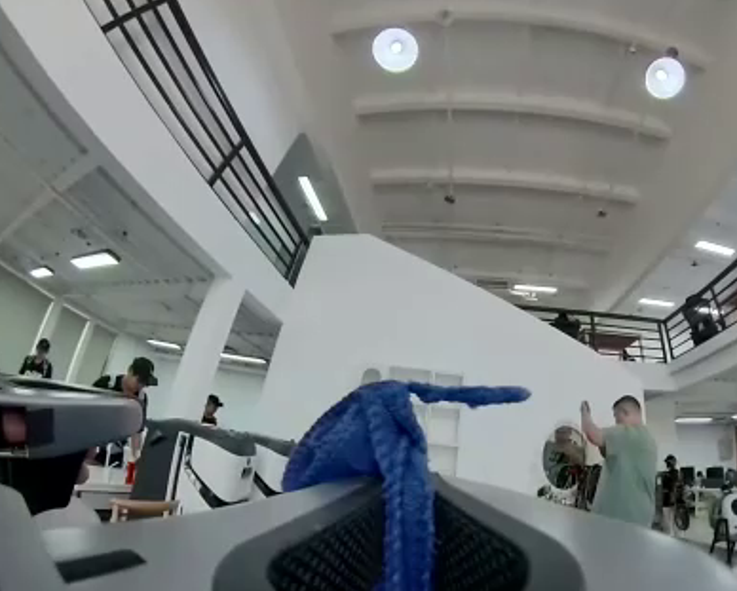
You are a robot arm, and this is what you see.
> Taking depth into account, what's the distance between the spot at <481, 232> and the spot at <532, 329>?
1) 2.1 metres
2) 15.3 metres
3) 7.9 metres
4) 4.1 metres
4)
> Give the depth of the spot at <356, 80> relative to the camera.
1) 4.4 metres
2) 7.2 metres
1)
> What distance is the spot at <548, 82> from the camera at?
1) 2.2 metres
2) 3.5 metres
2)
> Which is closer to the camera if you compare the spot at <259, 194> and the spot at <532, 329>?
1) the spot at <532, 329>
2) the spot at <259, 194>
1)
